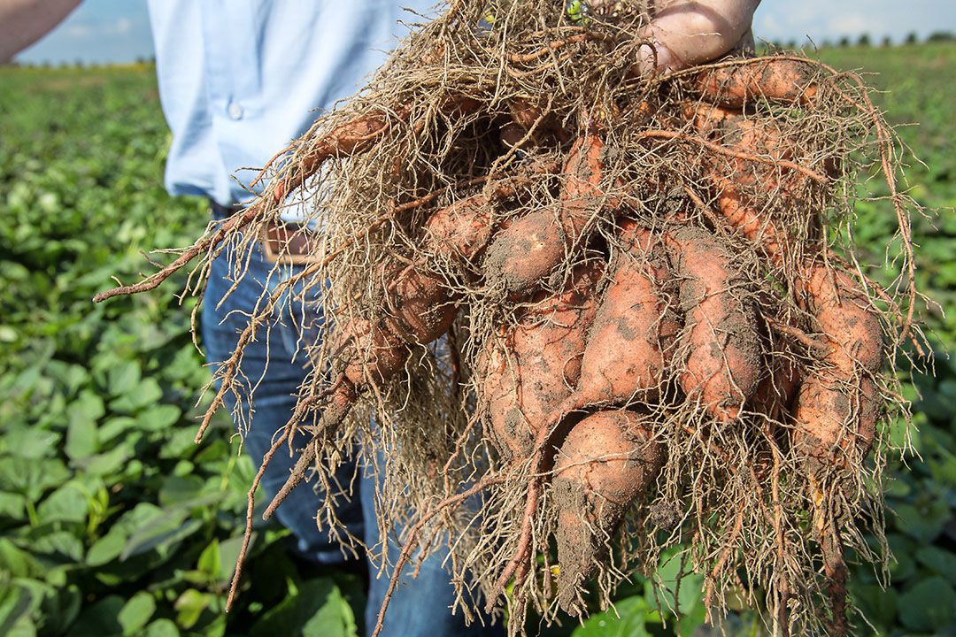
Prompt: Work out whether the green leaf located at (x=160, y=533) or the cluster of sweet potatoes located at (x=585, y=305) is the more distant one.
Response: the green leaf

Prompt: Given point (x=274, y=541) and point (x=575, y=449), return the one closer to the camera.
Response: point (x=575, y=449)

Prompt: So is the soil-covered sweet potato located at (x=597, y=489) further from the camera than 10 inches, would you say?
Response: yep

